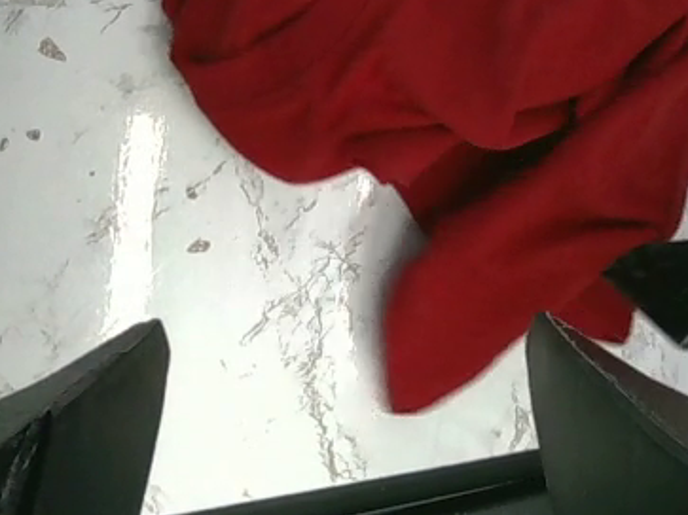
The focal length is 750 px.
**For this frame, decide whether the end effector is aligned with the red cloth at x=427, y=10 to within 3 cm.**
no

**Please estimate how far the red cloth lies ahead of the gripper tips along its pointing axis. No need to be exact.**
Something like 21 cm.

